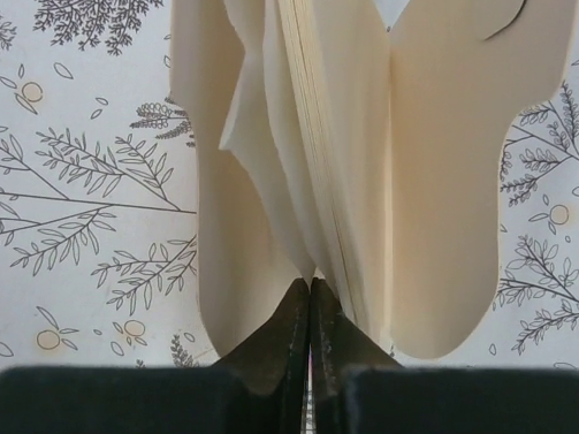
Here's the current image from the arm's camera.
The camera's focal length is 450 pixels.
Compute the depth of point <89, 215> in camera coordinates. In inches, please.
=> 7.1 in
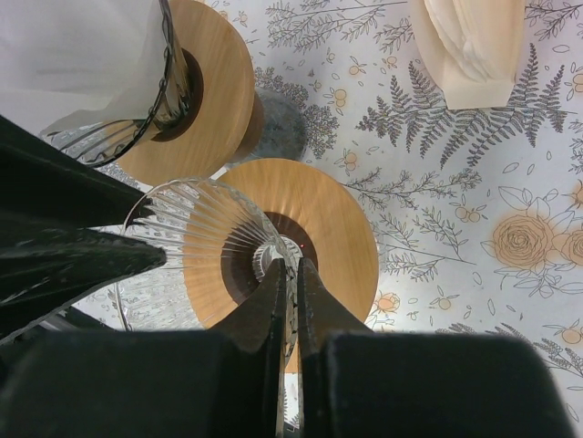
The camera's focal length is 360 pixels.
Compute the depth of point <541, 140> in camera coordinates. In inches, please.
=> 10.6 in
